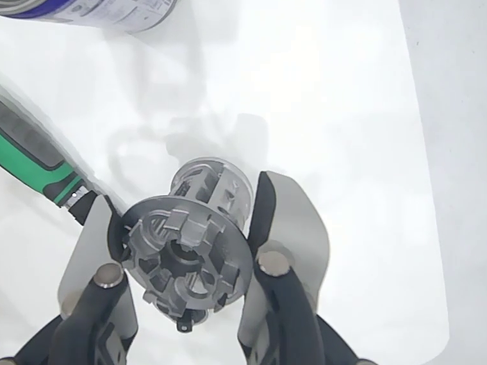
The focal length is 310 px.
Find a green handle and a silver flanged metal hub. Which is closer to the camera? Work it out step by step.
Green handle: pixel (2, 133), depth ≈ 16.0 cm
Silver flanged metal hub: pixel (190, 255), depth ≈ 11.0 cm
Depths: 11.0 < 16.0
Closer: silver flanged metal hub
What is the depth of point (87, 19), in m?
0.088
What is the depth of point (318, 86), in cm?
14.7
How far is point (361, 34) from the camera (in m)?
0.135
